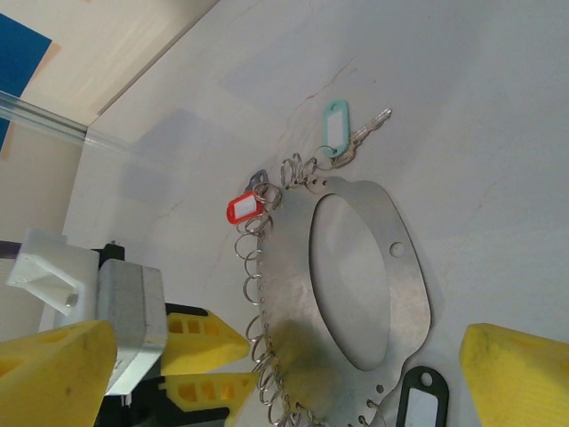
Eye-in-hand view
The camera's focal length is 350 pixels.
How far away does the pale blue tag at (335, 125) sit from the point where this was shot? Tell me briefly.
About 10.2 inches.
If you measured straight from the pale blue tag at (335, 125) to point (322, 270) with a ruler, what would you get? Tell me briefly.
Roughly 4.2 inches in a straight line.
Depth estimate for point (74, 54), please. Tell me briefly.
The depth is 24.8 inches.
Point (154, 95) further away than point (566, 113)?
Yes
